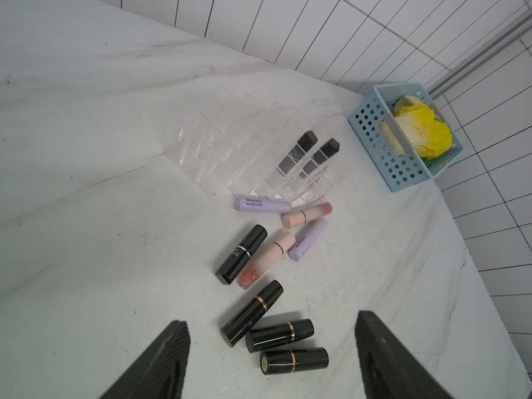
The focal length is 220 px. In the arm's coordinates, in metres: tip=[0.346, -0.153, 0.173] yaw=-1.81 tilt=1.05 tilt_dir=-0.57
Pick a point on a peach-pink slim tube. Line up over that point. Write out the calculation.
Peach-pink slim tube: at (264, 259)
Going straight down, the gripper lands at: (180, 329)
Error right in the image ≈ 0.083 m
Error up in the image ≈ 0.068 m
Image right, in the arm's axes = (cos(yaw), sin(yaw)) = (cos(-1.81), sin(-1.81)) = (-0.237, -0.972)
Image up, in the arm's axes = (-sin(yaw), cos(yaw)) = (0.972, -0.237)
Move = error right * image right + error up * image up = 0.083 * (-0.237, -0.972) + 0.068 * (0.972, -0.237) = (0.046, -0.097) m
New position = tip + move = (0.346, -0.153) + (0.046, -0.097) = (0.392, -0.250) m
Length of the move = sqrt(0.046^2 + (-0.097)^2) = 0.107 m
Lined up already (within 0.02 m)? 0.107 >= 0.02, so no
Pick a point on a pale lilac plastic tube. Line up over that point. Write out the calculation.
Pale lilac plastic tube: at (296, 252)
Going straight down, the gripper lands at: (180, 329)
Error right in the image ≈ 0.131 m
Error up in the image ≈ 0.082 m
Image right, in the arm's axes = (cos(yaw), sin(yaw)) = (cos(-1.81), sin(-1.81)) = (-0.237, -0.972)
Image up, in the arm's axes = (-sin(yaw), cos(yaw)) = (0.972, -0.237)
Move = error right * image right + error up * image up = 0.131 * (-0.237, -0.972) + 0.082 * (0.972, -0.237) = (0.049, -0.147) m
New position = tip + move = (0.346, -0.153) + (0.049, -0.147) = (0.395, -0.300) m
Length of the move = sqrt(0.049^2 + (-0.147)^2) = 0.155 m
Lined up already (within 0.02 m)? 0.155 >= 0.02, so no
